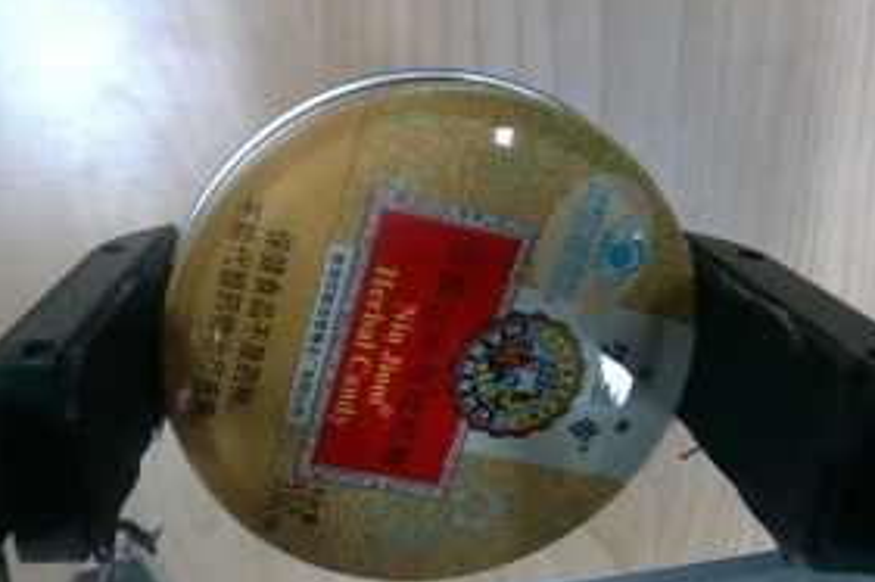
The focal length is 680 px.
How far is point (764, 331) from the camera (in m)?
0.079
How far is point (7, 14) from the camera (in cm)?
14.3
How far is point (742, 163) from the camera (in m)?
0.169
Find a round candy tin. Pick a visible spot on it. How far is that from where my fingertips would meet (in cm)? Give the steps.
Where the fingertips would meet: at (404, 278), depth ~ 11.2 cm
Round candy tin: at (431, 303), depth ~ 8.2 cm
Forward = object depth - fingertip depth = 8.2 - 11.2 = -3.0 cm
Right of the fingertips ~ 0.1 cm
Down from the fingertips ~ 0.1 cm
Total distance = sqrt(forward**2 + right**2 + down**2) = sqrt((-3.0)**2 + 0.1**2 + 0.1**2) = 3.0 cm
